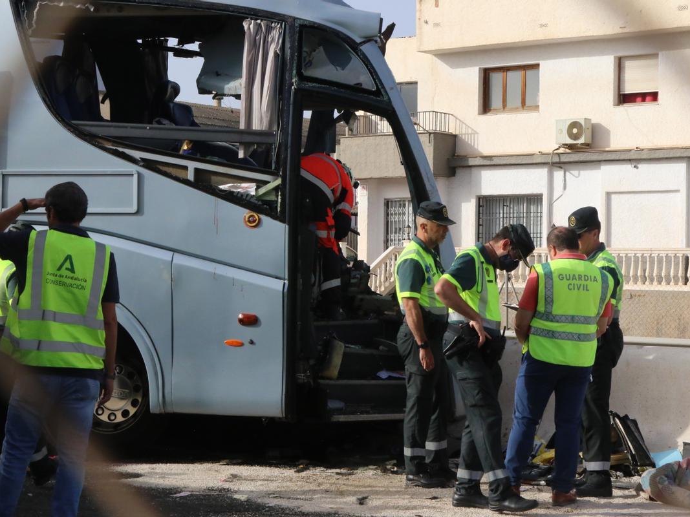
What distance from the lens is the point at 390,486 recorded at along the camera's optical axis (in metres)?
12.3

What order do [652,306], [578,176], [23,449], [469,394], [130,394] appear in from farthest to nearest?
[578,176] > [652,306] > [130,394] > [469,394] > [23,449]

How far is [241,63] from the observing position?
44.5 feet

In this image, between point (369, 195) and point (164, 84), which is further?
point (369, 195)

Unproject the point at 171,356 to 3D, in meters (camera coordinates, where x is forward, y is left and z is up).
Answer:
(12.89, 1.16, -0.65)

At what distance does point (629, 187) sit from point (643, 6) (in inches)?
1710

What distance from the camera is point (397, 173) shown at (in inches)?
2031

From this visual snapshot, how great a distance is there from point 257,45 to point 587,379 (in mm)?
3531

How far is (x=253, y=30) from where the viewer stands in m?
13.1

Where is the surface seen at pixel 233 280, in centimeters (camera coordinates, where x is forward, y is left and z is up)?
(1280, 74, -14)

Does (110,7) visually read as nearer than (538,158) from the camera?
Yes

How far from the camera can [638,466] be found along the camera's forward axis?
1316 centimetres

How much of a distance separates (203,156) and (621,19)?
11.7m

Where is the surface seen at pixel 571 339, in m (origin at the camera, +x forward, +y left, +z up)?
(10.84, -1.27, -0.46)

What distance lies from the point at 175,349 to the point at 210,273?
57 cm

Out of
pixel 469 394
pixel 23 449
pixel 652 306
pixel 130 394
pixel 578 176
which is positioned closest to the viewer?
pixel 23 449

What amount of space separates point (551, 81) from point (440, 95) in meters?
37.7

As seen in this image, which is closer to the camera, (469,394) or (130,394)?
(469,394)

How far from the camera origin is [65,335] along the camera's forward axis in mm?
8237

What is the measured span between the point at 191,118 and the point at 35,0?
1.65 meters

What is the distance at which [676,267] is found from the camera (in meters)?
39.0

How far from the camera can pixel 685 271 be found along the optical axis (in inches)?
1528

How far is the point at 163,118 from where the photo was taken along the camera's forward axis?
14.0 metres
